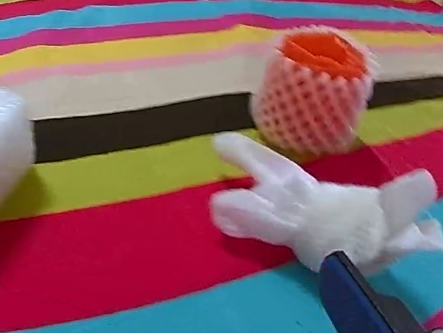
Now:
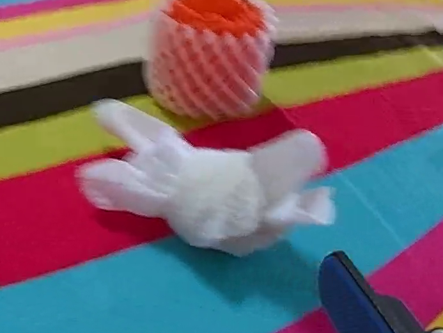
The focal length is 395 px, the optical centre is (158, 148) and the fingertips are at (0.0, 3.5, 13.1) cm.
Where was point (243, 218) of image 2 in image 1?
[366, 247]
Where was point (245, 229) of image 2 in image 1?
[367, 258]
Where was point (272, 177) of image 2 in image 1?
[395, 211]
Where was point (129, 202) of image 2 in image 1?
[258, 230]
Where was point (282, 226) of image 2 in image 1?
[399, 255]
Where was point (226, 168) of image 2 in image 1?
[352, 201]
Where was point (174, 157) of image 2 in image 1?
[302, 189]
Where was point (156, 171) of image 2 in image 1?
[284, 202]
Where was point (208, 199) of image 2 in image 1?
[336, 229]
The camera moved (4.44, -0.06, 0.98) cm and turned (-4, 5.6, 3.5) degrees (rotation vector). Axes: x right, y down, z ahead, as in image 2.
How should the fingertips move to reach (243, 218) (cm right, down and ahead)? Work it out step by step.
Same point in image 1: (366, 247)
Lens distortion: too large to triangulate
Estimated depth ≈ 15.1 cm
Right of the camera = (x - centre x) · depth / focal length = (243 - 158) · 15.1 / 395 = 3.2 cm
Down from the camera = (y - centre y) · depth / focal length = (218 - 148) · 15.1 / 395 = 2.7 cm
Offset = (right, down, depth) - fingertips = (3.2, 2.7, 15.1) - (0.0, 3.5, 13.1) = (3.2, -0.8, 2.0) cm
Would the fingertips close on that exact spot? no
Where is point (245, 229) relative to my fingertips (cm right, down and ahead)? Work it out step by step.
Same point in image 1: (367, 258)
Lens distortion: too large to triangulate
Estimated depth ≈ 15.2 cm
Right of the camera = (x - centre x) · depth / focal length = (245 - 158) · 15.2 / 395 = 3.3 cm
Down from the camera = (y - centre y) · depth / focal length = (229 - 148) · 15.2 / 395 = 3.1 cm
Offset = (right, down, depth) - fingertips = (3.3, 3.1, 15.2) - (0.0, 3.5, 13.1) = (3.3, -0.4, 2.1) cm
Would the fingertips close on that exact spot? no
